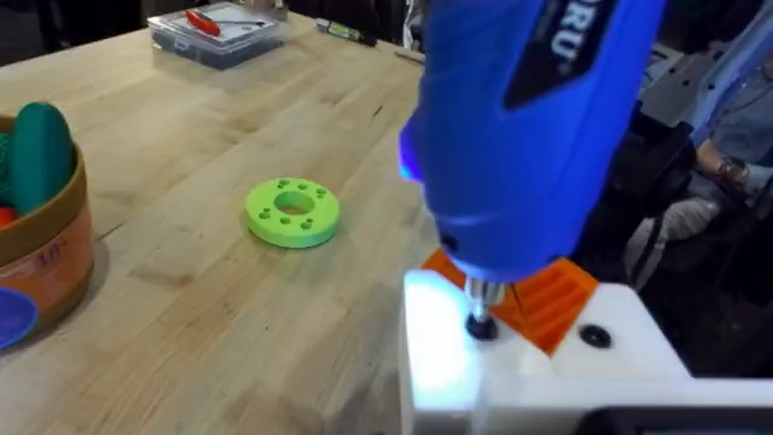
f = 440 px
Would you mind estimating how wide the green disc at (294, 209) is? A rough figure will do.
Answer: 8 centimeters.
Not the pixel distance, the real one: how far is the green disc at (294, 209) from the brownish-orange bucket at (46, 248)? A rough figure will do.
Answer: 21 centimeters.
